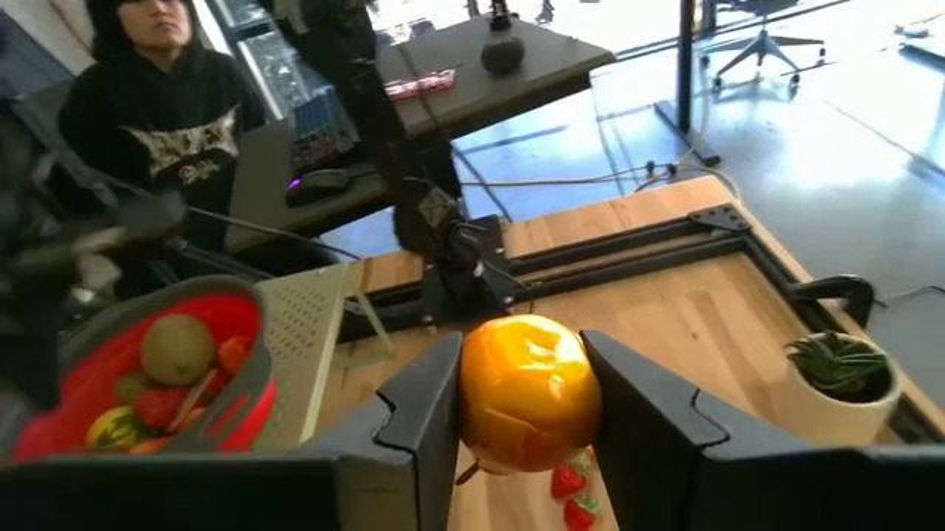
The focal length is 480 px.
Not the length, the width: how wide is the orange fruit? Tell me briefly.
About 2.6 centimetres across.

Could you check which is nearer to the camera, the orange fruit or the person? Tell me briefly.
Going with the orange fruit.

